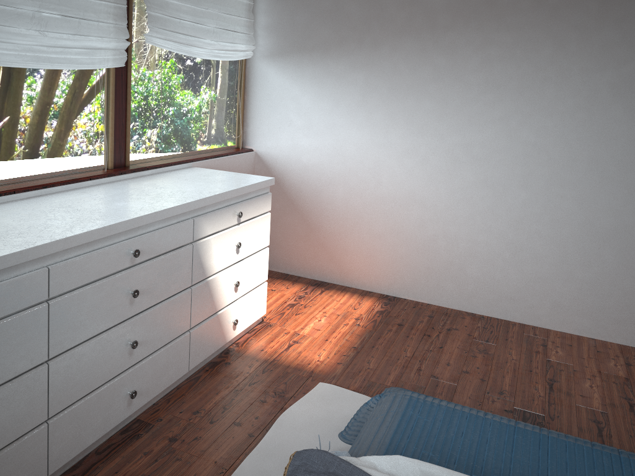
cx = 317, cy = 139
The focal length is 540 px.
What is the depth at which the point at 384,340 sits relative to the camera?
10.2ft

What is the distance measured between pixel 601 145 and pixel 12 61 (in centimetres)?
312

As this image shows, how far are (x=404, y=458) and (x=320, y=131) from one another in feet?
8.52

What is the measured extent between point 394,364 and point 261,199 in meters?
1.13

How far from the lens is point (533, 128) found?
3335 millimetres

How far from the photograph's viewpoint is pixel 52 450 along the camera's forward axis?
6.07 ft

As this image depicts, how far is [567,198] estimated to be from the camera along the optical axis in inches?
129

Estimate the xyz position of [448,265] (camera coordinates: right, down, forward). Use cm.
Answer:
(87, 84, 361)

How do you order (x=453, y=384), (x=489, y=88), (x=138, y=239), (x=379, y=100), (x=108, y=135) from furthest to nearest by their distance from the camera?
(x=379, y=100) → (x=489, y=88) → (x=108, y=135) → (x=453, y=384) → (x=138, y=239)

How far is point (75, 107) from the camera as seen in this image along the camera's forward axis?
270 centimetres

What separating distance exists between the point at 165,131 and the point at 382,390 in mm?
1920

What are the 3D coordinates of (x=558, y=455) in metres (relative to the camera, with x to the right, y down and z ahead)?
(0.77, 1.01, 1.73)

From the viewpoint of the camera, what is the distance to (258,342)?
9.84ft

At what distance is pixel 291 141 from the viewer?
4.01 meters

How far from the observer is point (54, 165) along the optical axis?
261 cm

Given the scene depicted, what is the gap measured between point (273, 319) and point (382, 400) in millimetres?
1371

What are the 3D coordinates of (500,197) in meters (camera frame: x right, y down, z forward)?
(1.16, 0.37, 3.44)

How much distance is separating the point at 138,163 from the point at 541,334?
8.63ft

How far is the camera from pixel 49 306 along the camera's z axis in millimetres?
1786

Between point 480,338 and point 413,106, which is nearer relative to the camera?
point 480,338

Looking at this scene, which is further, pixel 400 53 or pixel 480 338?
pixel 400 53

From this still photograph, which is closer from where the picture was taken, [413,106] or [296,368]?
[296,368]

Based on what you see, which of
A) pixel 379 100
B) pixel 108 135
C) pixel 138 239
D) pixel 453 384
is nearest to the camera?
pixel 138 239
